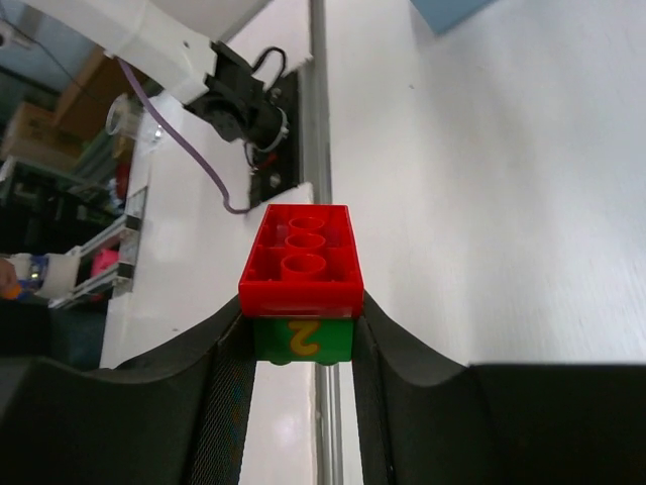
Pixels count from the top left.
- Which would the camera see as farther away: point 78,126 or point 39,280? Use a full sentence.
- In this photo, of point 78,126 and point 39,280, the more distant one is point 78,126.
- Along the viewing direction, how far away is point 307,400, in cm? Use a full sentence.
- Measured from the camera, point 307,400 is 42.0 centimeters away.
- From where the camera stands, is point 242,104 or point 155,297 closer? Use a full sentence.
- When point 242,104 and point 155,297 are compared by distance to the camera, the closer is point 242,104.
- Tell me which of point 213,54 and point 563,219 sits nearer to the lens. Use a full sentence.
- In this photo, of point 213,54 and point 563,219, the one closer to the camera is point 563,219.
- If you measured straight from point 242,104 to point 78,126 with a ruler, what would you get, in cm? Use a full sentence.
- The estimated distance from point 78,126 to point 242,104 is 435.9 centimeters.
